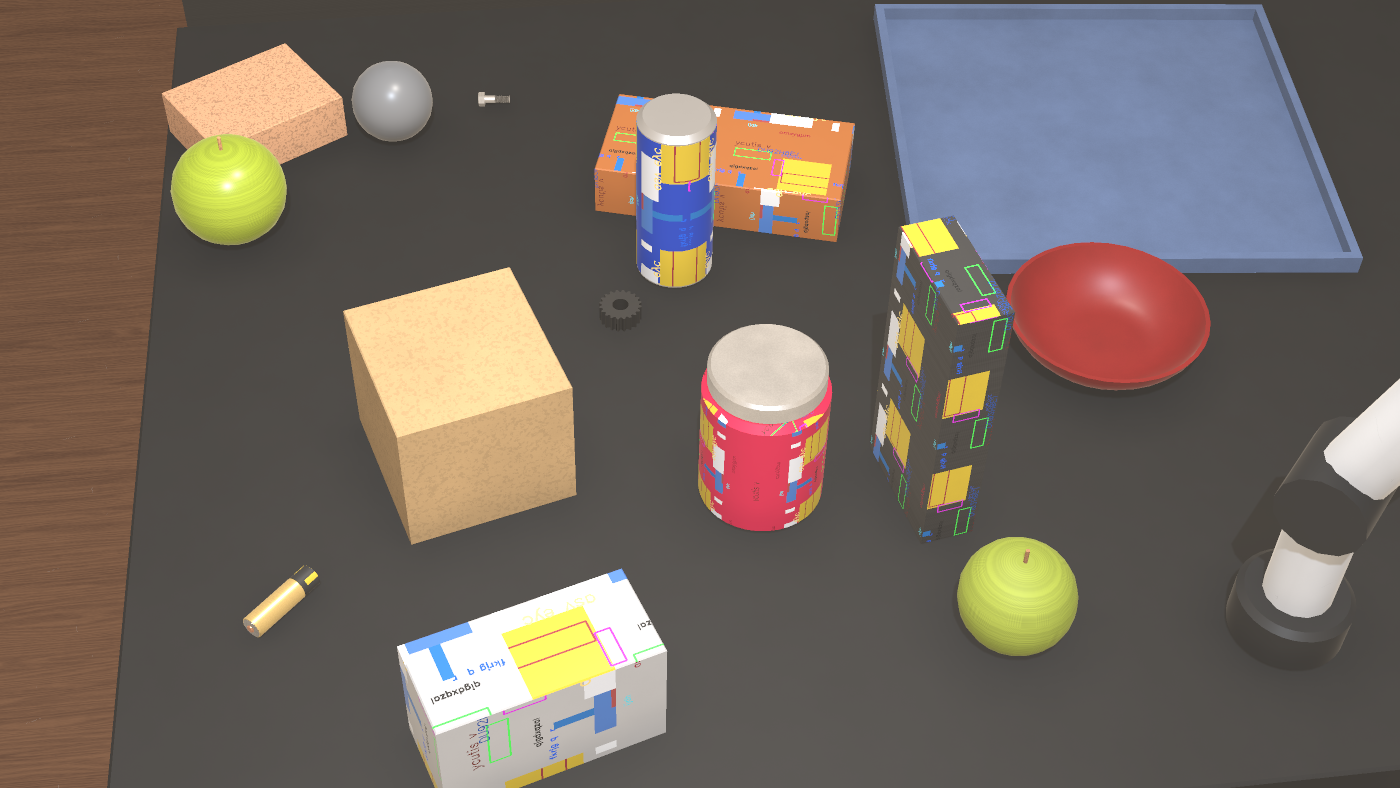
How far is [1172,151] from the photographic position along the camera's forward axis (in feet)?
4.736

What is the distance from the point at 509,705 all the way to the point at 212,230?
0.482m

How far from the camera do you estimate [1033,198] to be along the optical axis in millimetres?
1402

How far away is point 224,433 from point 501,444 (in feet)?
0.683

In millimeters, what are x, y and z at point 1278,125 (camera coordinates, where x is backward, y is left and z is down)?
(-1468, -444, -206)

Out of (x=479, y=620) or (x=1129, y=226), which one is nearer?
(x=479, y=620)

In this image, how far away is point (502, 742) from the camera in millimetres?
1014

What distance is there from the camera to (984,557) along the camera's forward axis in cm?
109.8

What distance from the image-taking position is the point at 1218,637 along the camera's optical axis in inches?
44.64

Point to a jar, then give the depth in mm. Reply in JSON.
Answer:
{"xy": [764, 427], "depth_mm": 1112}

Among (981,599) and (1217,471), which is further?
(1217,471)

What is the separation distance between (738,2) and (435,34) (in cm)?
24.9

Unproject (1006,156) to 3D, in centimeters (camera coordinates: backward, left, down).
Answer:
(-143.5, -23.0, -17.8)

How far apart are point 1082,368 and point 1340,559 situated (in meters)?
0.262

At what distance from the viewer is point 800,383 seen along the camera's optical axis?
1114mm

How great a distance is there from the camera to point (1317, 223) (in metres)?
1.390

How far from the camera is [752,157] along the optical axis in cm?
136.9

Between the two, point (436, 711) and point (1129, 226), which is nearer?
point (436, 711)
